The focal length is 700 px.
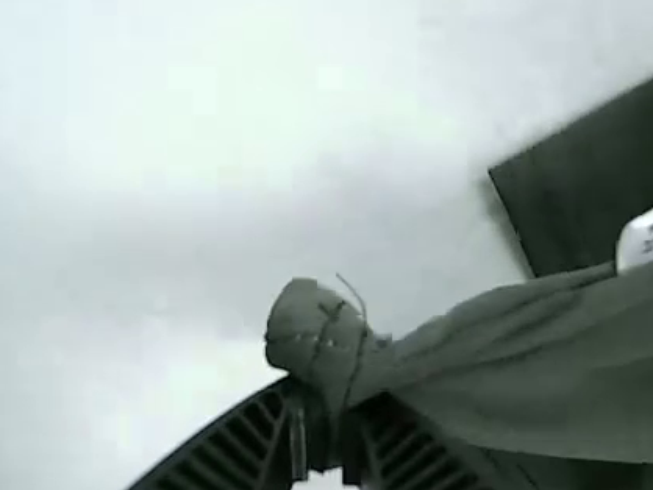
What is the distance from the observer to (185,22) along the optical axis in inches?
8.19

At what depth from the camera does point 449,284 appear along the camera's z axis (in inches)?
8.57

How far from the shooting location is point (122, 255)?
0.23 m

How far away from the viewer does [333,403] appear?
0.13 m

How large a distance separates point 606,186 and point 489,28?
0.06 m

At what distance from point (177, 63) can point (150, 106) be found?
0.01 metres

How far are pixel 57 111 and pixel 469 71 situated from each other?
0.12 m

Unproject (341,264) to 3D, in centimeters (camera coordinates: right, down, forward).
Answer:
(0.5, 0.6, 22.1)

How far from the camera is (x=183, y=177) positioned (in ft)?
0.72

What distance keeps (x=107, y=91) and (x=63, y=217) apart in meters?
0.04

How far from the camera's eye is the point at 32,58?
0.710 feet

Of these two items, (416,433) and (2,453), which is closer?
(416,433)

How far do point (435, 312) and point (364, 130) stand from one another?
61mm

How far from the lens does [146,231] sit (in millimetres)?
226

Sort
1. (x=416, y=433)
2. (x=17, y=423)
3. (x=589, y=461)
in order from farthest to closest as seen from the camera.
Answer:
1. (x=17, y=423)
2. (x=589, y=461)
3. (x=416, y=433)

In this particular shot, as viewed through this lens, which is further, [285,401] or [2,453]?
[2,453]

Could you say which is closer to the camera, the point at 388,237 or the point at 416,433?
the point at 416,433

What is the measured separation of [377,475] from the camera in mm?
104

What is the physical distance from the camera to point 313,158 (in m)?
0.21

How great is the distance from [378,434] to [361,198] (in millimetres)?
110

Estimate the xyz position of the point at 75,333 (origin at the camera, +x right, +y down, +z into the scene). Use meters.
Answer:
(-0.083, 0.029, 0.238)

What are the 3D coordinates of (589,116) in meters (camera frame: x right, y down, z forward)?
(0.074, -0.036, 0.199)

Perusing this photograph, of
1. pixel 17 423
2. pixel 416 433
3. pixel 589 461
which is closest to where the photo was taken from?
pixel 416 433
